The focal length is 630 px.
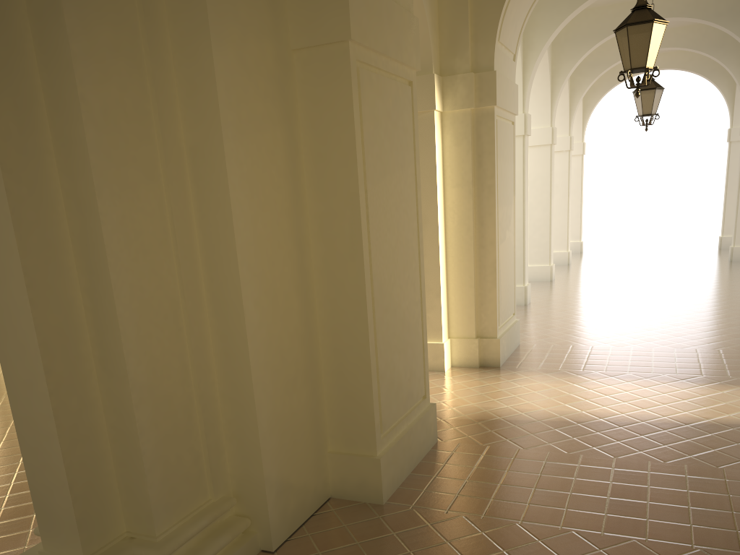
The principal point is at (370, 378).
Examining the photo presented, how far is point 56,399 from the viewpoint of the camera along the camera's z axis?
362 cm

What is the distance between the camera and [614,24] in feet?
50.1

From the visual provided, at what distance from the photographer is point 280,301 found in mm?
4643

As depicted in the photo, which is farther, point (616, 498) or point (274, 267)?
point (616, 498)

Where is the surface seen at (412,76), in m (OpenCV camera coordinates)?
(0.38, -2.68, 5.61)

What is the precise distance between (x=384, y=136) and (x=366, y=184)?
545mm

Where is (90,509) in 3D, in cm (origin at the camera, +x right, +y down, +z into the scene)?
(-172, 81, 389)

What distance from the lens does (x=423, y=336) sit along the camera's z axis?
6.24m

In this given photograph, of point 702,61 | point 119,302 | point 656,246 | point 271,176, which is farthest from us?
point 656,246

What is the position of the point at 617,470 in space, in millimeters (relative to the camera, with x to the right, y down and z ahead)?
(2225, 830, 5688)

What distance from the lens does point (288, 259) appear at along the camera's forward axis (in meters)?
4.71

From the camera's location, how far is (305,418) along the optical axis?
5.07 metres

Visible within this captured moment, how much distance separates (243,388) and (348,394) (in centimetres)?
109

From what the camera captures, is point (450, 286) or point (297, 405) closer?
point (297, 405)

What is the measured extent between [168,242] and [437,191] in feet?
17.6

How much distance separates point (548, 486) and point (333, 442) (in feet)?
6.24

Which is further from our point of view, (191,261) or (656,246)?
(656,246)

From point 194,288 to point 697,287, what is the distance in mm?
13858

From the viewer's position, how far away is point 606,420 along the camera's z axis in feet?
22.6

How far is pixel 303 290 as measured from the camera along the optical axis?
16.2 ft

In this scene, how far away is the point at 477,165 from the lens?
8.68m

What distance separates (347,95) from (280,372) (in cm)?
206

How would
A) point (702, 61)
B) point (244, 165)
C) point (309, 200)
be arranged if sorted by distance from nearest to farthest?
1. point (244, 165)
2. point (309, 200)
3. point (702, 61)
